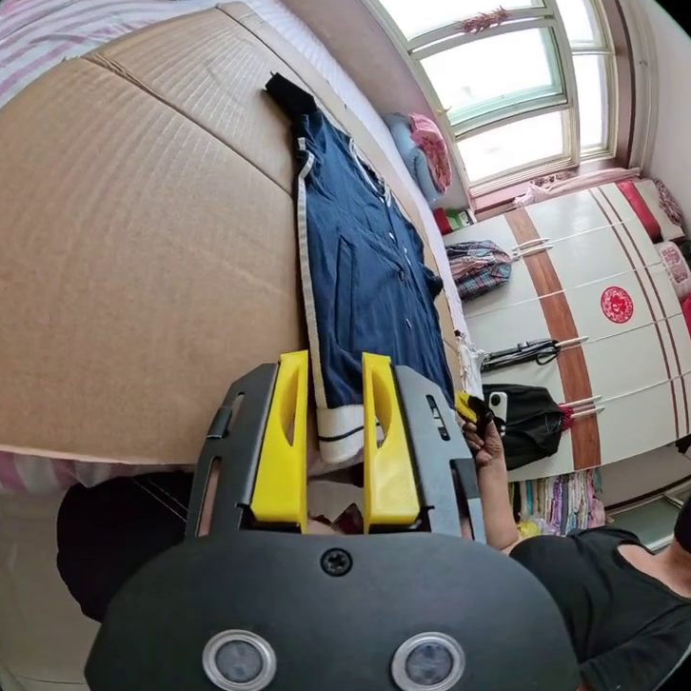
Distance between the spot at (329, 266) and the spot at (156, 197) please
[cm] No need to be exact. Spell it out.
eighteen centimetres
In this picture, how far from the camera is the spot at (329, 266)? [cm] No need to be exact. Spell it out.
twenty-seven centimetres
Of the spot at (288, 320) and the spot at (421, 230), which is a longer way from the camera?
the spot at (421, 230)
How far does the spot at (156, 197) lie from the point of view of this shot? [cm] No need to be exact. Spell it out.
thirteen centimetres
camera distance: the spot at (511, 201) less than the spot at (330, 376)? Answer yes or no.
no
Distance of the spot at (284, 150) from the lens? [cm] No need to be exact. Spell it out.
twenty-eight centimetres
